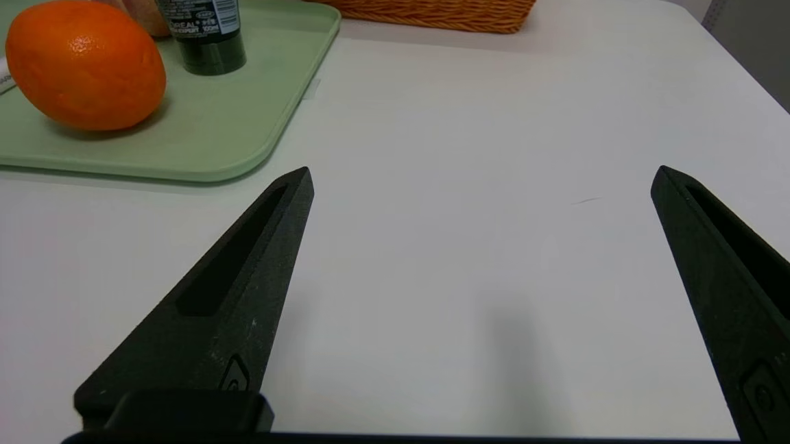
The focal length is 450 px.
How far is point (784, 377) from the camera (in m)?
0.07
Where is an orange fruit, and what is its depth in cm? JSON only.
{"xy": [86, 68], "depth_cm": 24.2}
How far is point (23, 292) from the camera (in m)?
0.20
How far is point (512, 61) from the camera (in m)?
0.40
